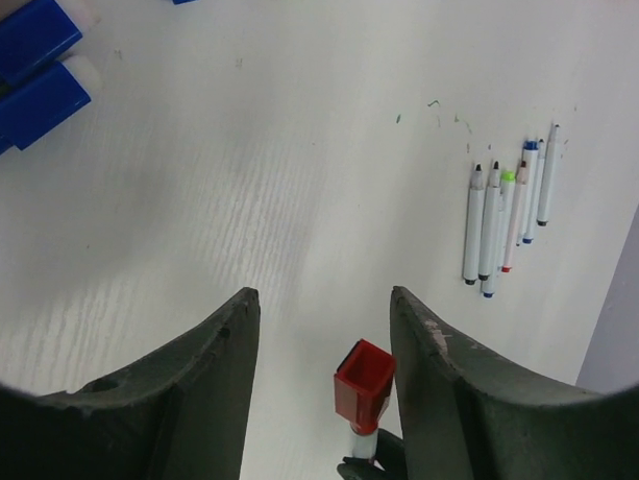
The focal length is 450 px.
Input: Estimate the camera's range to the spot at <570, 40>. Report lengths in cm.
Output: 33.6 centimeters.
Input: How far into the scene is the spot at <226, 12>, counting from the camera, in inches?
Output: 6.2 inches.
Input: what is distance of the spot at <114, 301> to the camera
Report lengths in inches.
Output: 6.3 inches.
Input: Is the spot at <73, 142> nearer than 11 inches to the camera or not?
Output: Yes.
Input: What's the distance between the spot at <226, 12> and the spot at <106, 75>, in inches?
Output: 1.9 inches.
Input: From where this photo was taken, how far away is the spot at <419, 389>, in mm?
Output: 98 millimeters.
